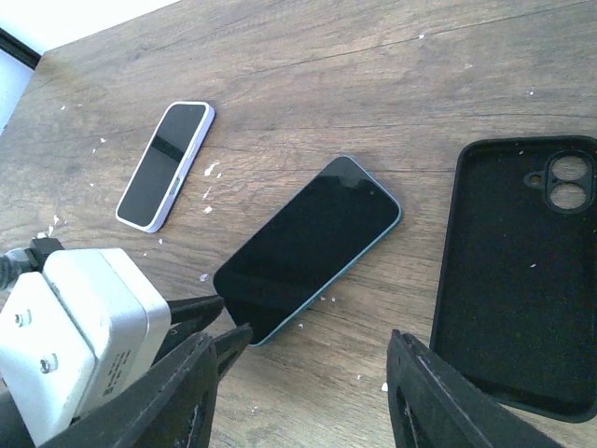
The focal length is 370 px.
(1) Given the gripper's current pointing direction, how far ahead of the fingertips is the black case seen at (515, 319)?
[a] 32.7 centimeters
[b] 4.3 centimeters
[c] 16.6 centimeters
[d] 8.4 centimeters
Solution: [d] 8.4 centimeters
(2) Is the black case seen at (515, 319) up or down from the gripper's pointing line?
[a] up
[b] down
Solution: [b] down
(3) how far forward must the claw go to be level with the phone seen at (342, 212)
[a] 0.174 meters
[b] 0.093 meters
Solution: [a] 0.174 meters
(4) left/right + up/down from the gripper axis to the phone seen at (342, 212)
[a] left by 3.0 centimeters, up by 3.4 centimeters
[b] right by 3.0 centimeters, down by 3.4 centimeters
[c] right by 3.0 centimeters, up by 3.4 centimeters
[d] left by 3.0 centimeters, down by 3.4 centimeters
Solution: [b] right by 3.0 centimeters, down by 3.4 centimeters
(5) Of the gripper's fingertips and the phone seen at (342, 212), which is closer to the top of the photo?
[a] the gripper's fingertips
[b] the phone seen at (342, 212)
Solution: [b] the phone seen at (342, 212)
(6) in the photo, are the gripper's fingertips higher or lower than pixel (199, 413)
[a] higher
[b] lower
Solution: [a] higher
